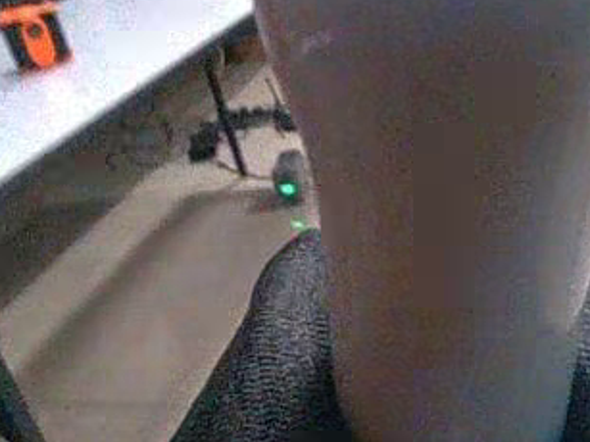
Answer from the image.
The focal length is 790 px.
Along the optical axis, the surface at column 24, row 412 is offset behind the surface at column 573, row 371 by sixty-seven centimetres.
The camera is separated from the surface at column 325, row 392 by seven centimetres.
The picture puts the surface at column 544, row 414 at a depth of six centimetres.
